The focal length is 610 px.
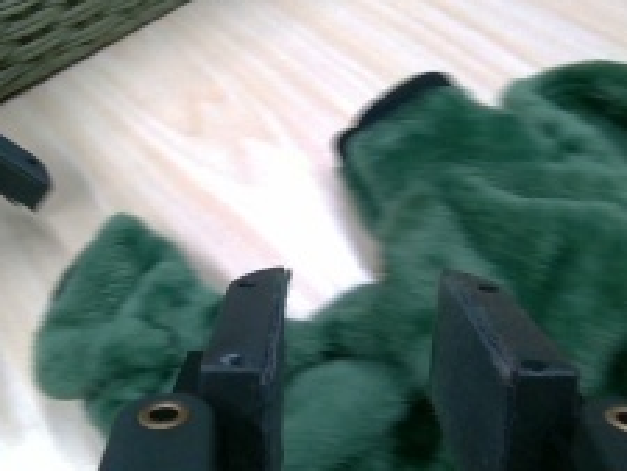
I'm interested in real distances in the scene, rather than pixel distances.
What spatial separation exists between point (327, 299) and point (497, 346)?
0.135 meters

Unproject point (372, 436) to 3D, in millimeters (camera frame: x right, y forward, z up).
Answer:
(15, 149, -50)

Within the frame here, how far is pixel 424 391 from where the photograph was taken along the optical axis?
0.155 meters

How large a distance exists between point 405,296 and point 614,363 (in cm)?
5.4

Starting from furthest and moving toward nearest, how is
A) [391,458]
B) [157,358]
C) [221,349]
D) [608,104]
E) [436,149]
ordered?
[608,104] > [436,149] > [157,358] > [391,458] > [221,349]

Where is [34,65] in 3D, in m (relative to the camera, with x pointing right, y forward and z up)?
(-0.137, 0.299, 0.083)

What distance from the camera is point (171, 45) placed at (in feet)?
1.026

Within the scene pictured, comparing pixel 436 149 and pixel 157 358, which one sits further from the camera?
pixel 436 149

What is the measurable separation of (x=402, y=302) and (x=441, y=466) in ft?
0.138

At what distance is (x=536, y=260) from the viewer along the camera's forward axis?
0.162 metres

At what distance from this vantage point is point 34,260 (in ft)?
0.782

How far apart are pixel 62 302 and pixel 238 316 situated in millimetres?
124

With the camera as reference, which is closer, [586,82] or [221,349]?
[221,349]

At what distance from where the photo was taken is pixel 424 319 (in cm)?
15.6

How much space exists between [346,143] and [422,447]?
0.116 m

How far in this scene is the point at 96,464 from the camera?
7.25 inches

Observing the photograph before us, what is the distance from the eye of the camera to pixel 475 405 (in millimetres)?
81

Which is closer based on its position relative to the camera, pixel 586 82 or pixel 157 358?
pixel 157 358

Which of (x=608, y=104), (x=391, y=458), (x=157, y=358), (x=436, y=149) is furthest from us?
(x=608, y=104)

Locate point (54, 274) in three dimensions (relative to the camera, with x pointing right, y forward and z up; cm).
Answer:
(-10.1, 23.3, -1.5)

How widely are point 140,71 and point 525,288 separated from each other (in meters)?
0.223

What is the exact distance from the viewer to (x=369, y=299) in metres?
0.168

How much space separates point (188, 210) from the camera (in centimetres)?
24.4
